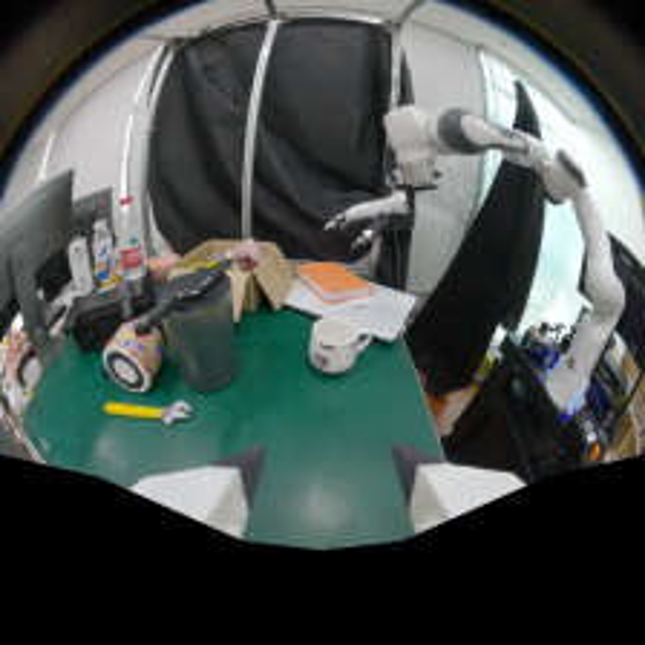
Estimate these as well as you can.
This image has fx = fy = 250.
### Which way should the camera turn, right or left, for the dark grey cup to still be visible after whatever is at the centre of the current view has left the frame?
Left

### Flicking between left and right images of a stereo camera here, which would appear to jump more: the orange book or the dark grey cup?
The dark grey cup

